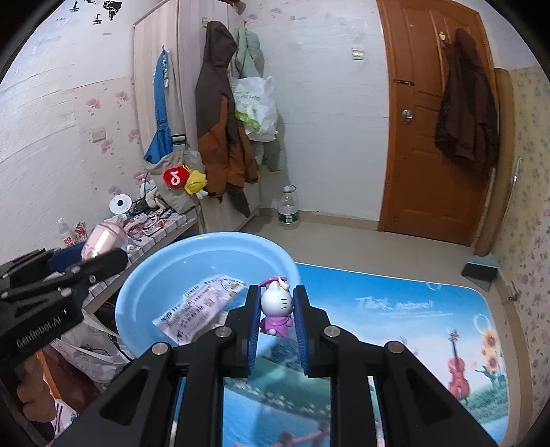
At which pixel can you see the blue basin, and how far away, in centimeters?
(206, 248), 33.9 centimeters

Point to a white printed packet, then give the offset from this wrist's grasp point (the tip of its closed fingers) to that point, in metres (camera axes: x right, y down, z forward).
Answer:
(203, 303), offset (-0.102, 0.059, 0.142)

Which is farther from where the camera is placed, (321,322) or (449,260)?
(449,260)

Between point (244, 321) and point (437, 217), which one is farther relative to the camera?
point (437, 217)

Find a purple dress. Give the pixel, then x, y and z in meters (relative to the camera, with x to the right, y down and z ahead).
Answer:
(277, 326), at (0.001, 0.052, 0.111)

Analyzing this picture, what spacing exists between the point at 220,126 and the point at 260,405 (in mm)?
934

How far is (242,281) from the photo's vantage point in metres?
0.33

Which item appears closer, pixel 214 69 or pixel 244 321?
pixel 244 321

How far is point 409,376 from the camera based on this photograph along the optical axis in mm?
51

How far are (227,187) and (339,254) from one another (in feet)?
2.56

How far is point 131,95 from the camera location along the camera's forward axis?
0.78 metres

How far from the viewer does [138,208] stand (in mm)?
901

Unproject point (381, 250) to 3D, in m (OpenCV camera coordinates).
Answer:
(0.708, 0.100, 1.269)

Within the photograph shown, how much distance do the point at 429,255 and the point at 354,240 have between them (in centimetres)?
57.1

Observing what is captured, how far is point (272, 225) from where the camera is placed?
1.63m

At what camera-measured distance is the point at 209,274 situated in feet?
1.13

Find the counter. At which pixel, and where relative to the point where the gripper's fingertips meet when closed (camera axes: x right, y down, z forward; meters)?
[413,309], offset (0.224, 0.086, 0.144)

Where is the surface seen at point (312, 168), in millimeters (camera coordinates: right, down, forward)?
(265, -471, 1418)

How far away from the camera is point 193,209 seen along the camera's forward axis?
3.213 ft

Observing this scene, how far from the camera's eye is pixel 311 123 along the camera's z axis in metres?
1.24

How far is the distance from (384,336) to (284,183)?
142.6cm
